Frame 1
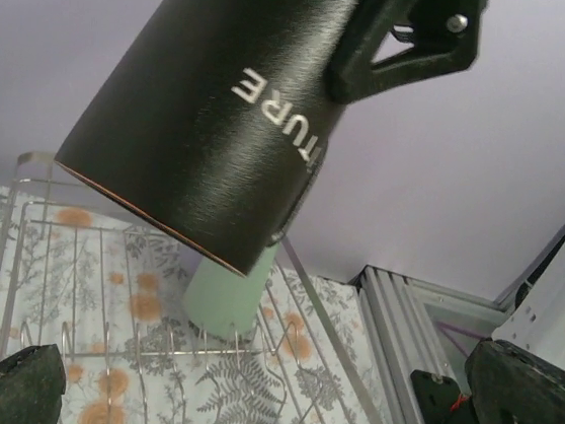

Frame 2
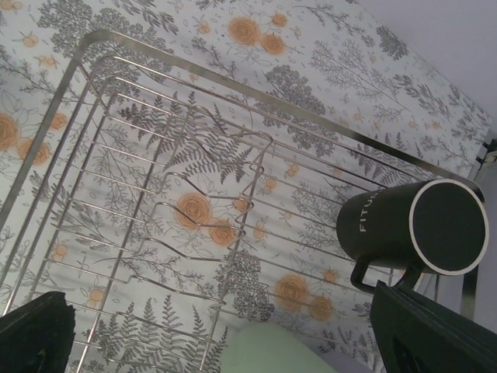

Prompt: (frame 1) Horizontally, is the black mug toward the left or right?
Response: left

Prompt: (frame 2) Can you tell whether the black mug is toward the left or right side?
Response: right

